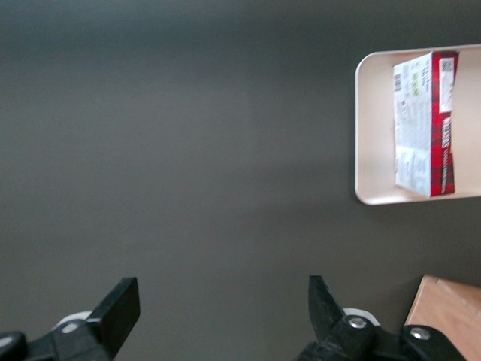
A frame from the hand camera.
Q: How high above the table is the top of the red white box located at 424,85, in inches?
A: 4.0
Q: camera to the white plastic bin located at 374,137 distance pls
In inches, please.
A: 20.4
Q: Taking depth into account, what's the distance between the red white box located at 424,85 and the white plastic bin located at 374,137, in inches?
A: 4.4
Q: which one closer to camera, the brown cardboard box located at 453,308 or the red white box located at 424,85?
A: red white box
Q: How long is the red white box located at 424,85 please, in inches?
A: 8.2
